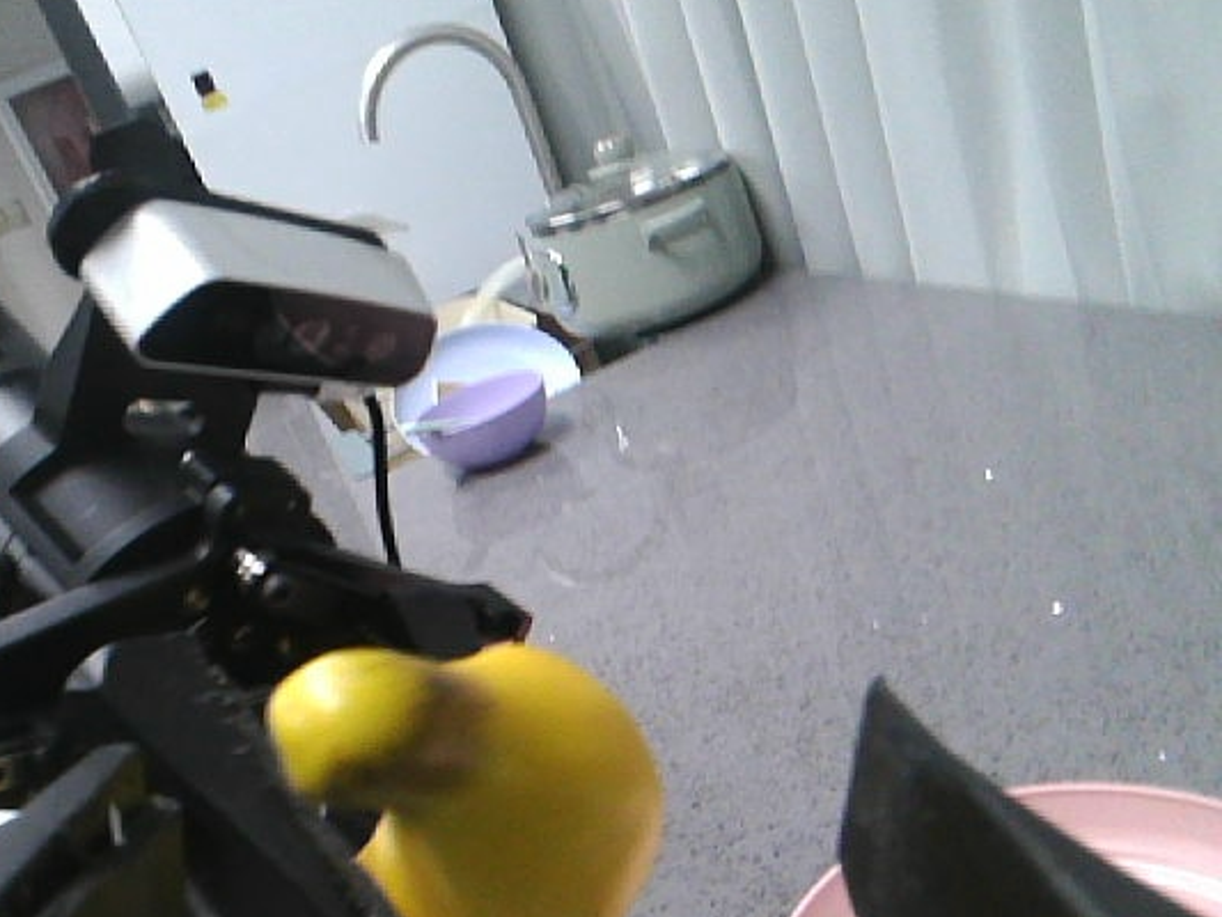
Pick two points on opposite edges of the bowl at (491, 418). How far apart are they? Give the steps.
Actual size: about 11.7 cm
Opposite edges: (423, 442), (546, 405)
Size in the image = sqrt((546 - 423)^2 + (442 - 405)^2) = 128 px
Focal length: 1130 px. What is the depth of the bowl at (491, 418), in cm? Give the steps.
Depth = focal length * actual size / size in the image = 1130 * 11.7 / 128 = 103.3 cm
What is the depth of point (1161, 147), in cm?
73.4
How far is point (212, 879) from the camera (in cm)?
16.1
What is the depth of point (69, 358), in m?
0.230
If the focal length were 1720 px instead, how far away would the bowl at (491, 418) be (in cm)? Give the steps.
Depth = focal length * actual size / size in the image = 1720 * 11.7 / 128 = 157.2 cm
